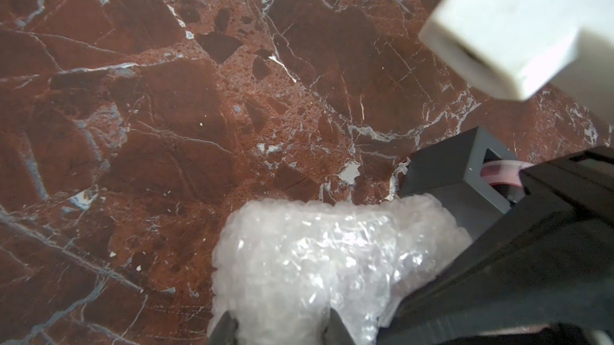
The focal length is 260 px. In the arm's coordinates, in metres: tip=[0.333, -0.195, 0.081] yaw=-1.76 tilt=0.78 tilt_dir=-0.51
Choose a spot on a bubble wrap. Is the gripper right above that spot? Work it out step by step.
Bubble wrap: at (303, 259)
Going straight down, the gripper lands at: (279, 323)
Offset right in the picture ≈ 0.004 m
Offset up in the picture ≈ 0.021 m
Picture right, in the arm's axes = (cos(yaw), sin(yaw)) = (cos(-1.76), sin(-1.76)) = (-0.188, -0.982)
Picture up, in the arm's axes = (-sin(yaw), cos(yaw)) = (0.982, -0.188)
Move = offset right * picture right + offset up * picture up = 0.004 * (-0.188, -0.982) + 0.021 * (0.982, -0.188) = (0.020, -0.008) m
Goal = tip + move = (0.333, -0.195) + (0.020, -0.008) = (0.353, -0.203) m
Distance to move = sqrt(0.020^2 + (-0.008)^2) = 0.022 m
Lined up (within 0.02 m)? 0.022 >= 0.02, so no
